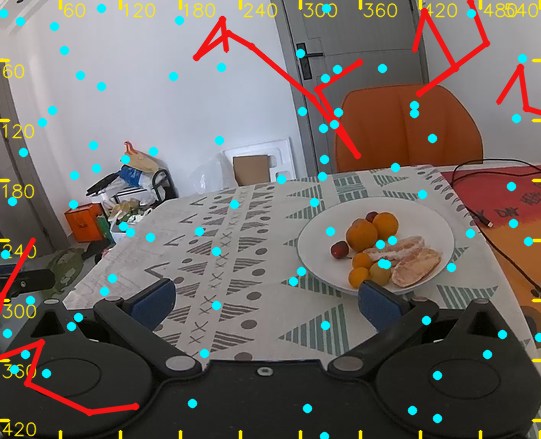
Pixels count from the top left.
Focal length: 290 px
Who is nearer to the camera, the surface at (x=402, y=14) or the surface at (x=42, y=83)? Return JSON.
{"estimate": "surface at (x=402, y=14)"}

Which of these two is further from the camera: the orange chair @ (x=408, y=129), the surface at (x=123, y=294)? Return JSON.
{"estimate": "orange chair @ (x=408, y=129)"}

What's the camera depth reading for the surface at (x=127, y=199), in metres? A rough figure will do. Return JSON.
{"estimate_m": 2.0}

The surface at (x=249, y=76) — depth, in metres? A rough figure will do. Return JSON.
{"estimate_m": 1.6}

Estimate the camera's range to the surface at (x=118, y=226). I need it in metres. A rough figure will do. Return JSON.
{"estimate_m": 1.8}

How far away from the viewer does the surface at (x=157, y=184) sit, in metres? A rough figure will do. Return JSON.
{"estimate_m": 1.9}

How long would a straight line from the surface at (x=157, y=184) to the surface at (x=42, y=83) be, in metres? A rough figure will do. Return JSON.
{"estimate_m": 1.6}

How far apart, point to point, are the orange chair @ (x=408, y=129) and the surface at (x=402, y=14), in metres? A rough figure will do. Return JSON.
{"estimate_m": 1.1}

